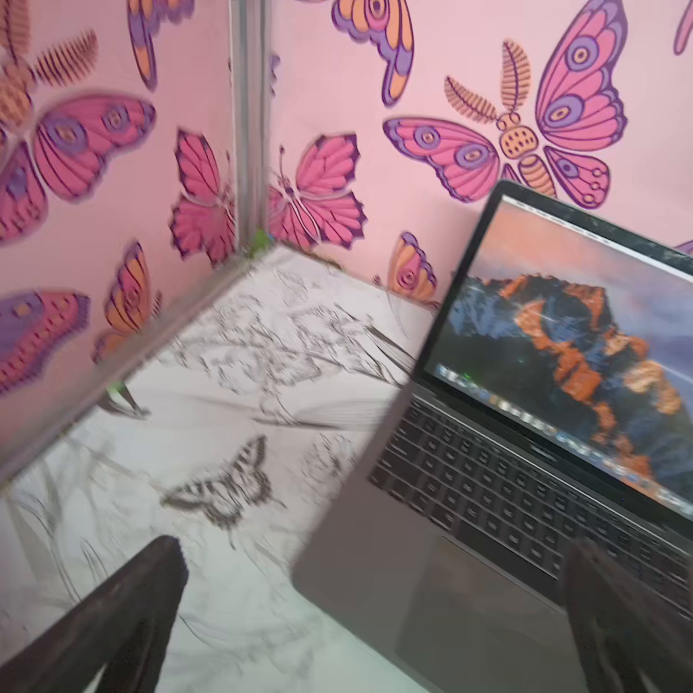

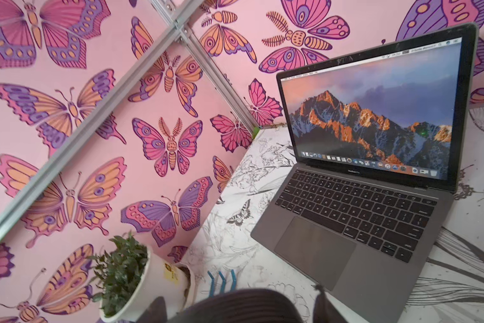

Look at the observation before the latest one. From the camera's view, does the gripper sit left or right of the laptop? left
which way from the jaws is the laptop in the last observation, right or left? right
